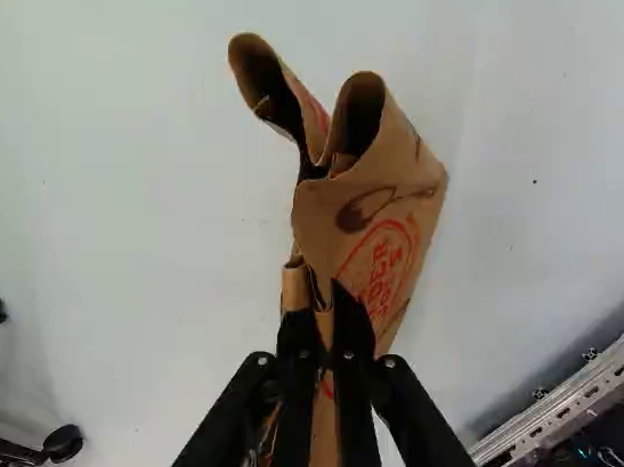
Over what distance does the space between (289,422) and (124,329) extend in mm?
628

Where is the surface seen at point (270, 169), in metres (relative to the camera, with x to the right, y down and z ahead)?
(-0.065, -0.102, 0.438)

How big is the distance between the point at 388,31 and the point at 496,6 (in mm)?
135

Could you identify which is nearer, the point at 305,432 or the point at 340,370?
the point at 305,432

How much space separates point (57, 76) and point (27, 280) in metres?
0.43

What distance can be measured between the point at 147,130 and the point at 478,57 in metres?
0.50

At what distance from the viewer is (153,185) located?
48.2 cm

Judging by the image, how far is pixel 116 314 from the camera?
22.48 inches

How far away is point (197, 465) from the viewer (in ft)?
0.27

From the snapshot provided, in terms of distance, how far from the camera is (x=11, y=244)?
22.73 inches

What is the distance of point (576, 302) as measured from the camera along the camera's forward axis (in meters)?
0.39

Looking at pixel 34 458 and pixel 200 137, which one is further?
pixel 34 458

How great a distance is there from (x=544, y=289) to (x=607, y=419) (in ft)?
0.65

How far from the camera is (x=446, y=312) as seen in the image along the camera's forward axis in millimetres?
438

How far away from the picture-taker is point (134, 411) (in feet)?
2.09

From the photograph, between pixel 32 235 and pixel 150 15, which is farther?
pixel 32 235

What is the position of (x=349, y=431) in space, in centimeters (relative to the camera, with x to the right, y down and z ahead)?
(1.3, 7.0, 9.2)

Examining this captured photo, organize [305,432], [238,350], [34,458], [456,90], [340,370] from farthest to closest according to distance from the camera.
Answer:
[34,458]
[238,350]
[456,90]
[340,370]
[305,432]

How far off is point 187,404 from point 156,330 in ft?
0.62

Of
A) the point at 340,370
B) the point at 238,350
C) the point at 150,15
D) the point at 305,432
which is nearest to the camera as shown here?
the point at 305,432

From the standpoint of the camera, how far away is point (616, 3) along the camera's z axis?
30.5 cm

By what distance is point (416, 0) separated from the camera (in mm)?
349

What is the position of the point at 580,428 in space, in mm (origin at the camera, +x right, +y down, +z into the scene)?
(388, 283, 349)
